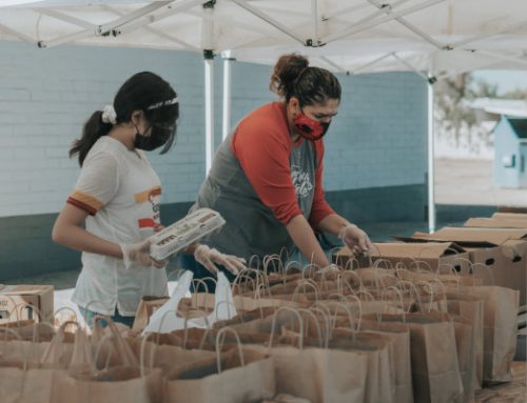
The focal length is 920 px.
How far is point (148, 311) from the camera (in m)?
2.641
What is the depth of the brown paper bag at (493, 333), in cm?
269.7
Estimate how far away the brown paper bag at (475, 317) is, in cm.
252.7
